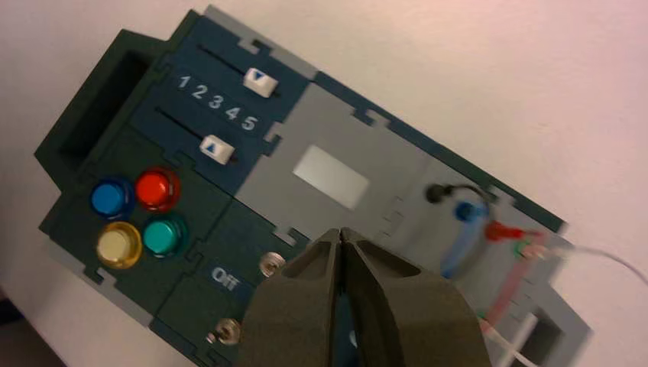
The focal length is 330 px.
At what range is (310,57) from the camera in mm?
323

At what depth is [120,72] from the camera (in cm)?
24.6

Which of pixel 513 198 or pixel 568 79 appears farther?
pixel 568 79

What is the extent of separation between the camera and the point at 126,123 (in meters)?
0.24

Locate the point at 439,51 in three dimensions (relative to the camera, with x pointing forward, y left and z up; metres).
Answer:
(0.316, -0.114, 0.127)

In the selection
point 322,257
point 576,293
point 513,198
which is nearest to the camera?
point 322,257

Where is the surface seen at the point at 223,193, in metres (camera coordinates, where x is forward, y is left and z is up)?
(0.228, 0.069, -0.009)

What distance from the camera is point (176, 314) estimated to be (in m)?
0.22

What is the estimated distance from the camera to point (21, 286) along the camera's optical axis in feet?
1.04

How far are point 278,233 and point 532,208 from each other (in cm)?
17.1

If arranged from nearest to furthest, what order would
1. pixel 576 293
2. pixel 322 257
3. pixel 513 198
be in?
pixel 322 257
pixel 513 198
pixel 576 293

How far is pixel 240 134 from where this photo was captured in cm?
23.1

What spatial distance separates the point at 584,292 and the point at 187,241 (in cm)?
33.9

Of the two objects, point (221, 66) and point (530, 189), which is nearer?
point (221, 66)

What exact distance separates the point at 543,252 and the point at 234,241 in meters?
0.21

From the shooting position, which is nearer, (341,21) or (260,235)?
(260,235)

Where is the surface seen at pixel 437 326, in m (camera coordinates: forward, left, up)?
(0.070, -0.025, -0.031)

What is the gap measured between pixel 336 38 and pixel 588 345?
0.36 m

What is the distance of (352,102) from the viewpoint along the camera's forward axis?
0.751 feet

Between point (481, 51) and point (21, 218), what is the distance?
487 millimetres

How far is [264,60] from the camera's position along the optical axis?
234 millimetres

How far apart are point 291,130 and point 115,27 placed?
0.26 meters

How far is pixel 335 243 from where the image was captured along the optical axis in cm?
11.9
